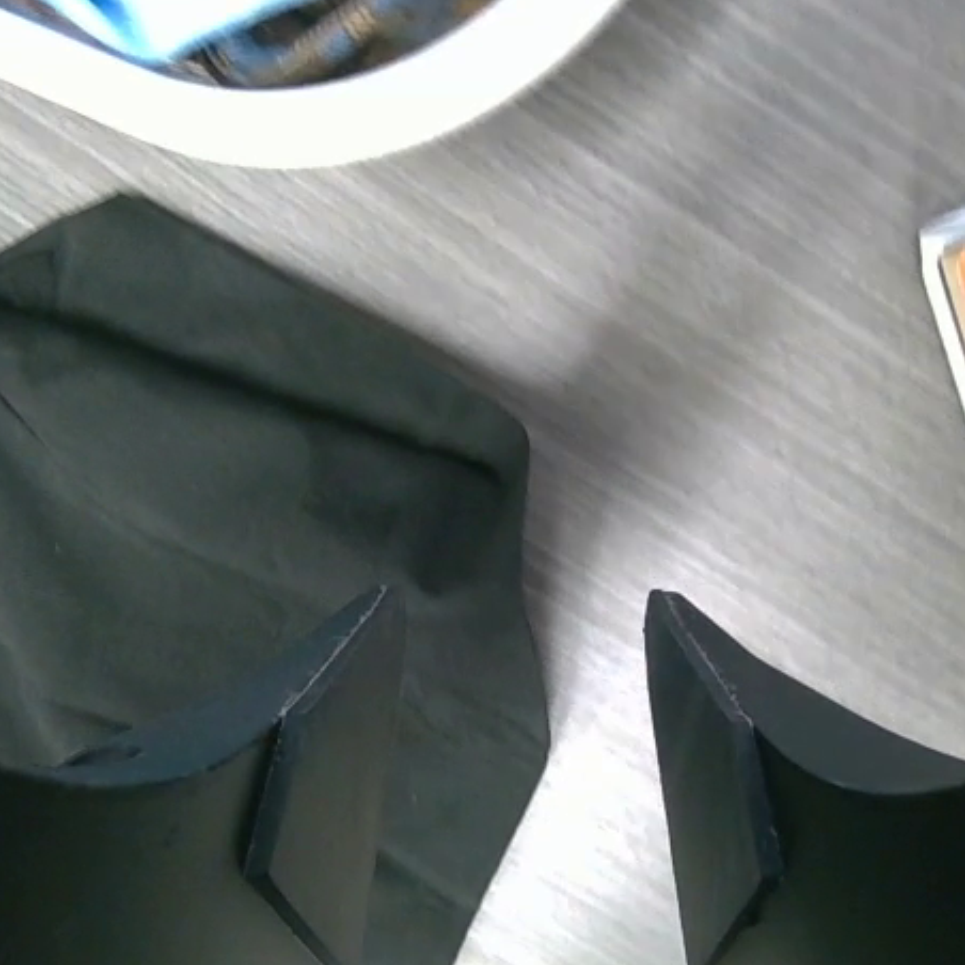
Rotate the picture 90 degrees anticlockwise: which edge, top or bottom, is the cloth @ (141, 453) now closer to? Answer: bottom
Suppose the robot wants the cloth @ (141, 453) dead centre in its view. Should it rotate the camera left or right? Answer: left
